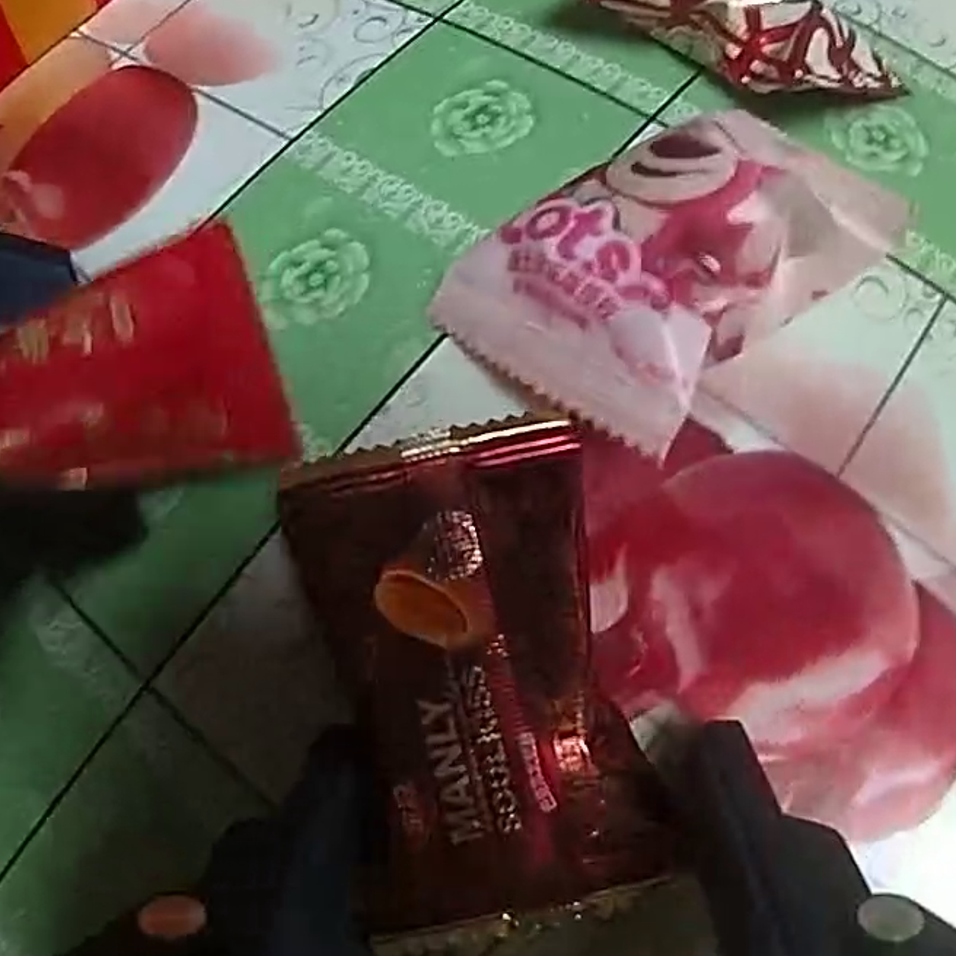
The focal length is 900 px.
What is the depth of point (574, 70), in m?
0.17
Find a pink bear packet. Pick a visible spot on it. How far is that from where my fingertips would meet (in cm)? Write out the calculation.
Where the fingertips would meet: pixel (528, 763), depth ~ 12.9 cm
Pink bear packet: pixel (701, 238), depth ~ 12.8 cm
Forward = object depth - fingertip depth = 12.8 - 12.9 = -0.1 cm
Right of the fingertips ~ 2.6 cm
Down from the fingertips ~ -7.8 cm
Total distance = sqrt(forward**2 + right**2 + down**2) = sqrt((-0.1)**2 + 2.6**2 + (-7.8)**2) = 8.2 cm
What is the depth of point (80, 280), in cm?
16.3
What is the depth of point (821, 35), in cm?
15.0
